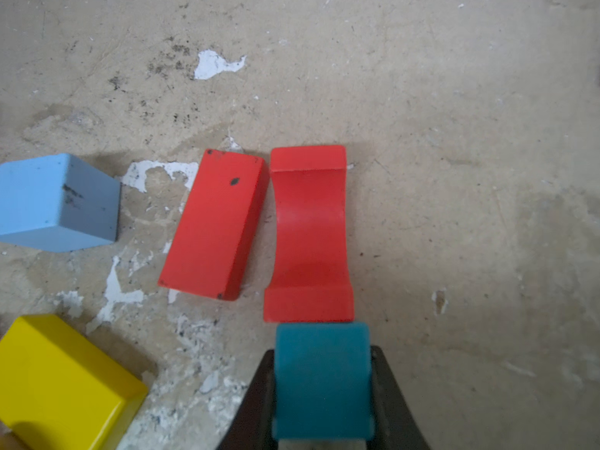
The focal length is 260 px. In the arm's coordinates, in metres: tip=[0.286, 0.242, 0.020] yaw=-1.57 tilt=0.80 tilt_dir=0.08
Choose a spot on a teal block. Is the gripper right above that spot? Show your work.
Teal block: at (321, 380)
Where the gripper would land: (313, 366)
Error right in the image ≈ 0.004 m
Error up in the image ≈ -0.001 m
Image right, in the arm's axes = (cos(yaw), sin(yaw)) = (cos(-1.57), sin(-1.57)) = (0.001, -1.000)
Image up, in the arm's axes = (-sin(yaw), cos(yaw)) = (1.000, 0.001)
Move = error right · image right + error up · image up = 0.004 · (0.001, -1.000) + (-0.001) · (1.000, 0.001) = (-0.001, -0.004) m
New position = tip + move = (0.286, 0.242) + (-0.001, -0.004) = (0.285, 0.238) m
Distance to move = √((-0.001)² + (-0.004)²) = 0.004 m
Lined up (within 0.02 m)? 0.004 < 0.02, so yes
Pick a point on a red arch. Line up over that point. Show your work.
Red arch: at (308, 232)
Where the gripper would land: (313, 366)
Error right in the image ≈ -0.002 m
Error up in the image ≈ 0.047 m
Image right, in the arm's axes = (cos(yaw), sin(yaw)) = (cos(-1.57), sin(-1.57)) = (0.001, -1.000)
Image up, in the arm's axes = (-sin(yaw), cos(yaw)) = (1.000, 0.001)
Move = error right · image right + error up · image up = -0.002 · (0.001, -1.000) + 0.047 · (1.000, 0.001) = (0.047, 0.002) m
New position = tip + move = (0.286, 0.242) + (0.047, 0.002) = (0.333, 0.244) m
Distance to move = √(0.047² + 0.002²) = 0.047 m
Lined up before moving (within 0.02 m)? 0.047 ≥ 0.02, so no
